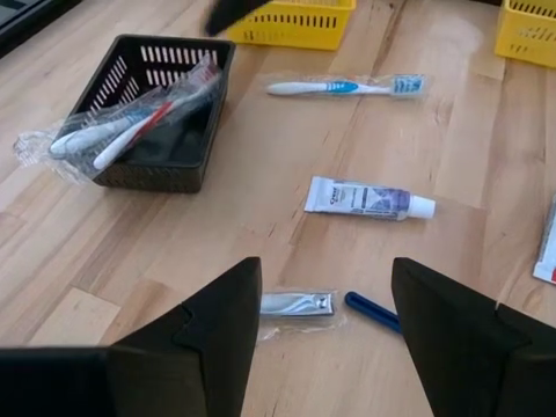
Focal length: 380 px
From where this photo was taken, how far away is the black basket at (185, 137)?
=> 35.1 cm.
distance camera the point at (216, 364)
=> 6.8 cm.
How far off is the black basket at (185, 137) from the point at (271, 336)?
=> 19.9 cm.
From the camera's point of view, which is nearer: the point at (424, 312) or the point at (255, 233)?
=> The point at (424, 312).
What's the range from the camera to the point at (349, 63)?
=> 41.8 cm.
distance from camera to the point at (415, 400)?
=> 22.6 cm.
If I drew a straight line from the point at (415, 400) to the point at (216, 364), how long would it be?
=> 20.7 cm.
